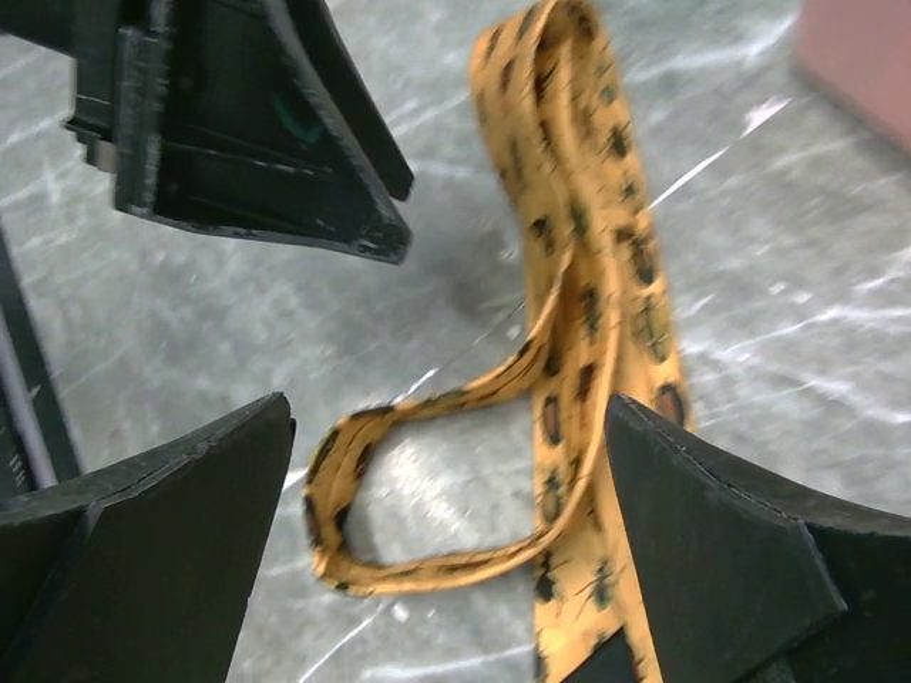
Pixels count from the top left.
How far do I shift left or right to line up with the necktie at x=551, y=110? 4.3cm to the right, roughly.
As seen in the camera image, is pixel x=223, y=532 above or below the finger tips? In the camera image, pixel x=223, y=532 is below the finger tips.
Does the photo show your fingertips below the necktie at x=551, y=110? Yes.
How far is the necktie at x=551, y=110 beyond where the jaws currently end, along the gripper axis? The necktie at x=551, y=110 is 16.2cm ahead.
